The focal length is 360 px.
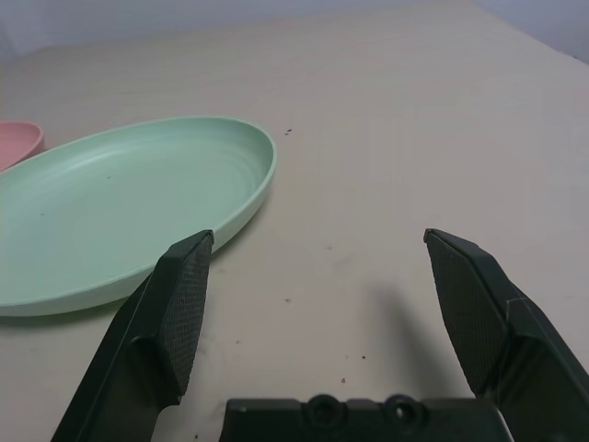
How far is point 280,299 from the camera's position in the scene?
164 mm

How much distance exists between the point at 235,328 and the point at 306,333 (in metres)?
0.031

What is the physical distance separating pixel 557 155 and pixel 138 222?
10.26 inches

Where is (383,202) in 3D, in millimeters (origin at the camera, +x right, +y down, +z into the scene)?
(54, -11, 210)

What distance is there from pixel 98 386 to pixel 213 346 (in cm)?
8.5

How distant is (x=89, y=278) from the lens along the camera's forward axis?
7.06 inches

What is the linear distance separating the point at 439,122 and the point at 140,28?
0.669 metres

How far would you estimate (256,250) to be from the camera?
0.192 meters

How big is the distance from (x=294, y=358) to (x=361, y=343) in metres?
0.027

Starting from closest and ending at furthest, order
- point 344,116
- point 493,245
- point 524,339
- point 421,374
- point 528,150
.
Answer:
1. point 524,339
2. point 421,374
3. point 493,245
4. point 528,150
5. point 344,116

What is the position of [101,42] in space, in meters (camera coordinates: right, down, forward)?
(-0.380, -0.361, 0.725)

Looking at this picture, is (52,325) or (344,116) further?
(344,116)

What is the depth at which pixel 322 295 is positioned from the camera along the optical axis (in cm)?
16.3

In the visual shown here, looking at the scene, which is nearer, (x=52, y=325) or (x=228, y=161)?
(x=52, y=325)

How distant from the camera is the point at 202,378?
13.9 cm

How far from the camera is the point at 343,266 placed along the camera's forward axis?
174 mm

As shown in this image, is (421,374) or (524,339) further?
(421,374)

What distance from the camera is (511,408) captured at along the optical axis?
3.20 inches

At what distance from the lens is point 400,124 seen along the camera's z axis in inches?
11.19

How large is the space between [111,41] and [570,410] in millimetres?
870

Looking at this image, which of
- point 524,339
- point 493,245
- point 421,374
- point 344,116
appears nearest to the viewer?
point 524,339

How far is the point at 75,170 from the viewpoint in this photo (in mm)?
263

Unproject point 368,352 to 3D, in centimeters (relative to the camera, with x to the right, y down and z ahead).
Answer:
(3.0, 5.0, 13.9)
